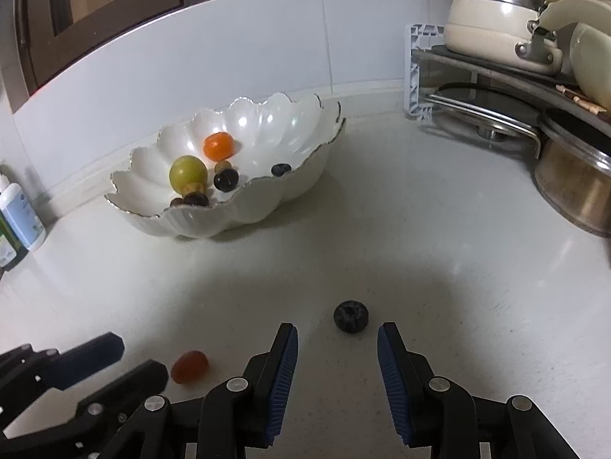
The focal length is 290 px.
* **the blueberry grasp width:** 2 centimetres.
